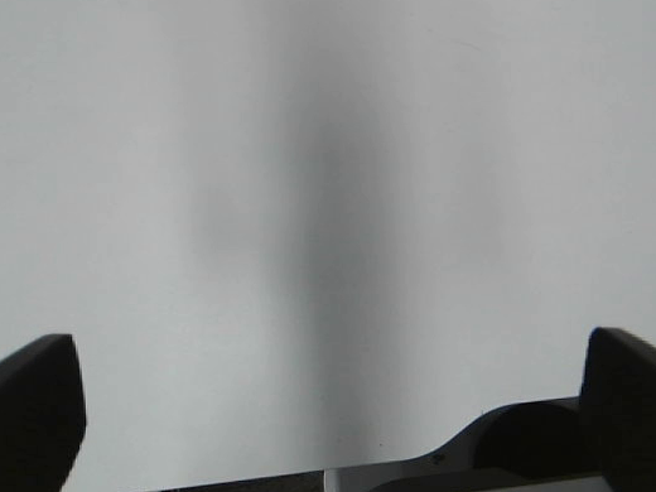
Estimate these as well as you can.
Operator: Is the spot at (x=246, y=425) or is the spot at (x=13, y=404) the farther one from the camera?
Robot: The spot at (x=246, y=425).
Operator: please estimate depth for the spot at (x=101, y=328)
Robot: 34.4 cm.
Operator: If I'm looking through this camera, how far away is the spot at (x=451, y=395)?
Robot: 35.7 cm.
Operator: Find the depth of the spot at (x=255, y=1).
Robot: 33.4 cm.
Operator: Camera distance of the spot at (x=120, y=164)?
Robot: 33.8 cm.
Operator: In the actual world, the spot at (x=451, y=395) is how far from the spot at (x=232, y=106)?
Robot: 20.3 cm.
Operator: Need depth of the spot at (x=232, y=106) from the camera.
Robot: 33.8 cm.
